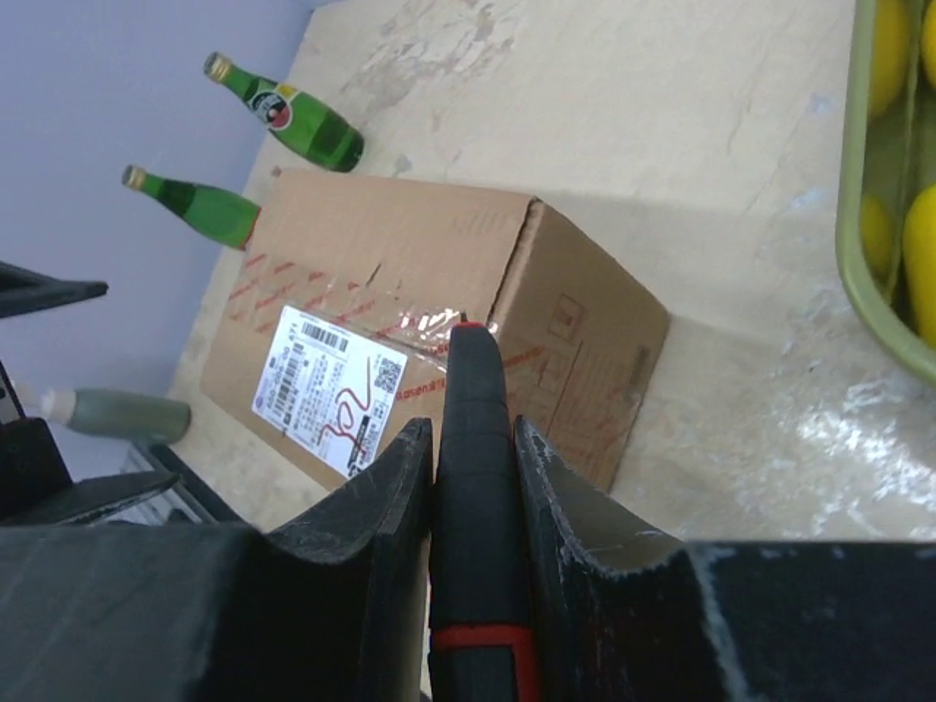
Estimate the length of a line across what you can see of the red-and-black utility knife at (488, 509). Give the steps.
True size ~ 1.7 cm
Edges: (433, 515), (521, 507)
Size in the image = sqrt((521 - 433)**2 + (515 - 507)**2) = 88 px
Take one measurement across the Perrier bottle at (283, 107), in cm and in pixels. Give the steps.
True size ~ 5.3 cm
Edges: (269, 129), (296, 89)
Size in the image = sqrt((296 - 269)**2 + (129 - 89)**2) = 48 px
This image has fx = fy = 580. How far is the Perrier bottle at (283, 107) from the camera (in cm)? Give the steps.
Depth = focal length * true size / size in the image = 580 * 5.3 / 48 = 64.0 cm
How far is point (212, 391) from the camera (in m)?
0.423
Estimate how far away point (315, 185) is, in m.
0.402
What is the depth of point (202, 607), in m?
0.032
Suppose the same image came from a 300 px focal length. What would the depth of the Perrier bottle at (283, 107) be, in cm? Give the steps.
Depth = focal length * true size / size in the image = 300 * 5.3 / 48 = 33.1 cm
